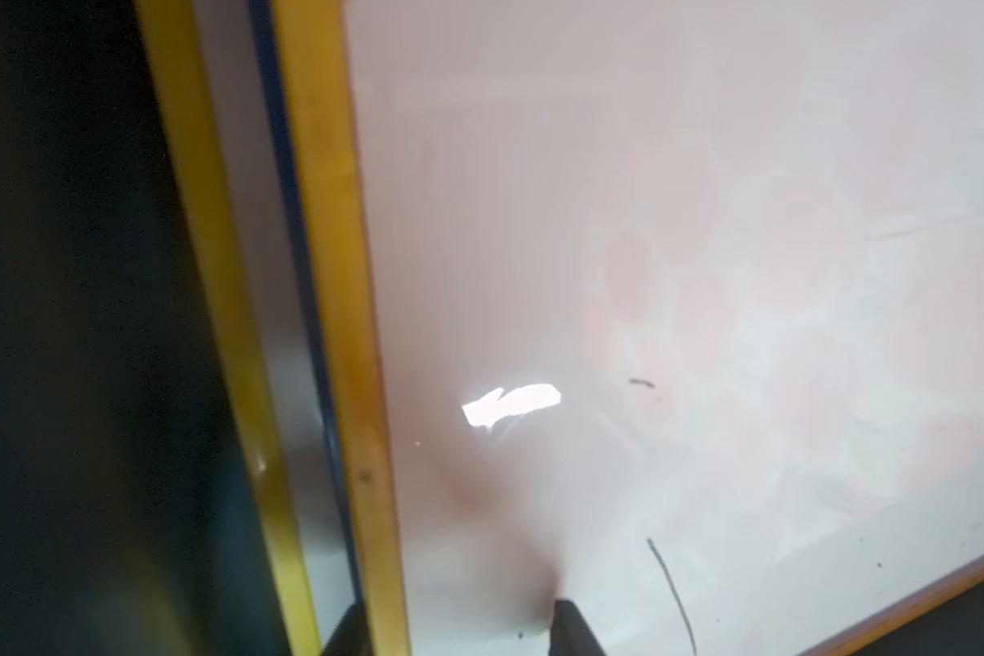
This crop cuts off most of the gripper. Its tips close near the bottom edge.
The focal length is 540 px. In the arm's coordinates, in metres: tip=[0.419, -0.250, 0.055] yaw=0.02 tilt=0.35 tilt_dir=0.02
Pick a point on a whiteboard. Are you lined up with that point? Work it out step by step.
Whiteboard: at (749, 219)
Where the gripper would land: (458, 596)
Error right in the image ≈ 0.039 m
Error up in the image ≈ 0.065 m
Image right, in the arm's axes = (cos(yaw), sin(yaw)) = (cos(0.02), sin(0.02)) = (1.000, 0.020)
Image up, in the arm's axes = (-sin(yaw), cos(yaw)) = (-0.020, 1.000)
Move = error right × image right + error up × image up = 0.039 × (1.000, 0.020) + 0.065 × (-0.020, 1.000) = (0.038, 0.066) m
New position = tip + move = (0.419, -0.250) + (0.038, 0.066) = (0.457, -0.184) m
Distance to move = √(0.038² + 0.066²) = 0.076 m
Lined up (within 0.02 m)? 0.076 ≥ 0.02, so no
